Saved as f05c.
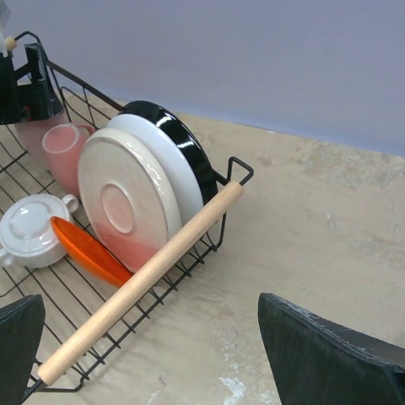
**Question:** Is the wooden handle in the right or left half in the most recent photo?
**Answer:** Left.

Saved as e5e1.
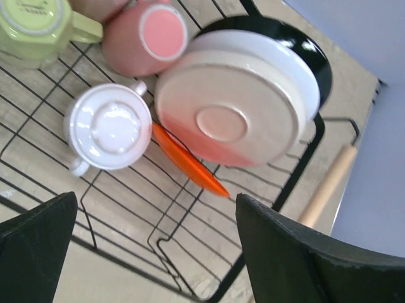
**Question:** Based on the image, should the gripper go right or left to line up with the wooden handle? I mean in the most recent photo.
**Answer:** Right.

